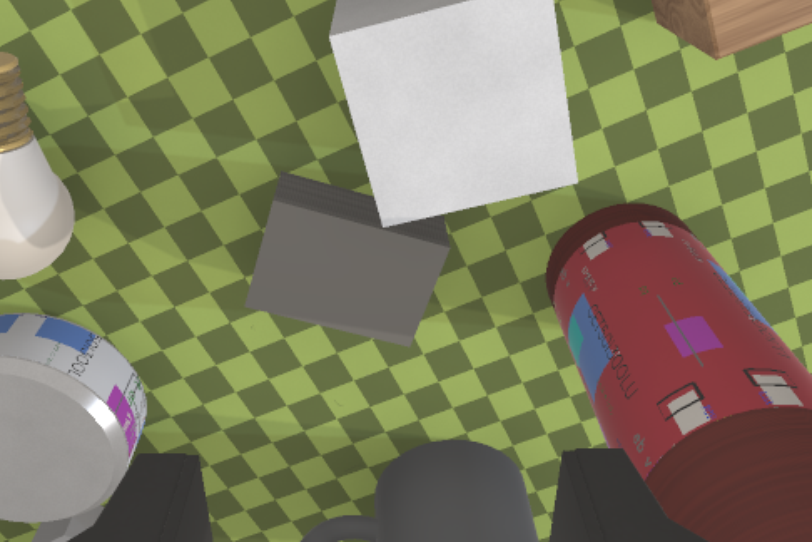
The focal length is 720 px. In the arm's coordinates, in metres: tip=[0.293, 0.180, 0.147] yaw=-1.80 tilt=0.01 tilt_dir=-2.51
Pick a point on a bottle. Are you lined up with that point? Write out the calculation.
Bottle: pixel (685, 375)
Going straight down, the gripper lands at: (376, 180)
Gap right in the image ≈ 0.079 m
Gap up in the image ≈ -0.040 m
Image right, in the arm's axes = (cos(yaw), sin(yaw)) = (cos(-1.80), sin(-1.80)) = (-0.227, -0.974)
Image up, in the arm's axes = (-sin(yaw), cos(yaw)) = (0.974, -0.227)
Move = gap right * image right + gap up * image up = 0.079 * (-0.227, -0.974) + (-0.040) * (0.974, -0.227) = (-0.057, -0.068) m
New position = tip + move = (0.293, 0.180) + (-0.057, -0.068) = (0.236, 0.112) m
Distance to move = sqrt((-0.057)^2 + (-0.068)^2) = 0.089 m
Lined up (within 0.02 m)? 0.089 >= 0.02, so no
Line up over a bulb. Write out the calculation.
Bulb: pixel (4, 176)
Going straight down, the gripper lands at: (376, 180)
Gap right in the image ≈ -0.115 m
Gap up in the image ≈ -0.007 m
Image right, in the arm's axes = (cos(yaw), sin(yaw)) = (cos(-1.80), sin(-1.80)) = (-0.227, -0.974)
Image up, in the arm's axes = (-sin(yaw), cos(yaw)) = (0.974, -0.227)
Move = gap right * image right + gap up * image up = -0.115 * (-0.227, -0.974) + (-0.007) * (0.974, -0.227) = (0.019, 0.114) m
New position = tip + move = (0.293, 0.180) + (0.019, 0.114) = (0.312, 0.294) m
Distance to move = sqrt(0.019^2 + 0.114^2) = 0.116 m
Lined up to begin with (within 0.02 m)? 0.116 >= 0.02, so no
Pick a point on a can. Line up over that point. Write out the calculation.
Can: pixel (42, 417)
Going straight down, the gripper lands at: (376, 180)
Gap right in the image ≈ -0.125 m
Gap up in the image ≈ -0.104 m
Image right, in the arm's axes = (cos(yaw), sin(yaw)) = (cos(-1.80), sin(-1.80)) = (-0.227, -0.974)
Image up, in the arm's axes = (-sin(yaw), cos(yaw)) = (0.974, -0.227)
Move = gap right * image right + gap up * image up = -0.125 * (-0.227, -0.974) + (-0.104) * (0.974, -0.227) = (-0.073, 0.145) m
New position = tip + move = (0.293, 0.180) + (-0.073, 0.145) = (0.220, 0.325) m
Distance to move = sqrt((-0.073)^2 + 0.145^2) = 0.162 m
Lined up to begin with (within 0.02 m)? 0.162 >= 0.02, so no
